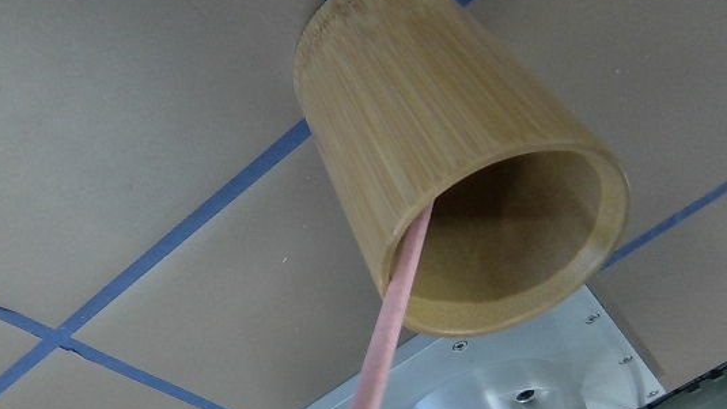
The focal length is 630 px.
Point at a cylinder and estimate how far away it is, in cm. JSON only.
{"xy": [423, 112], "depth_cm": 19.1}
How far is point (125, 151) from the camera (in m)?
0.289
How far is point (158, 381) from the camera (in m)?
0.410
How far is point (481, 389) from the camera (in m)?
0.460
